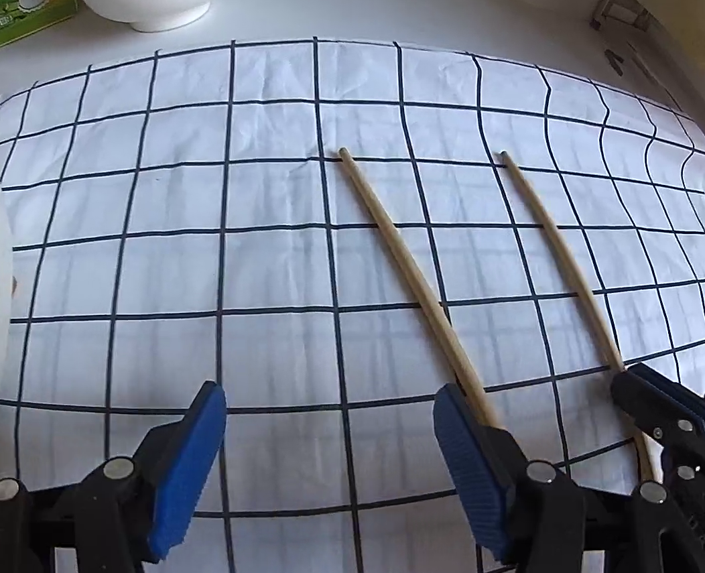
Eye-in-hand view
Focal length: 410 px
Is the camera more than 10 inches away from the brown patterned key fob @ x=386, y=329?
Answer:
not in view
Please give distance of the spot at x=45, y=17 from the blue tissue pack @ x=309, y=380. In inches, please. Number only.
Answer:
no blue tissue pack visible
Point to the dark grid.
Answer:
x=211, y=272
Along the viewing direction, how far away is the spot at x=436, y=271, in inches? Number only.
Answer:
7.1
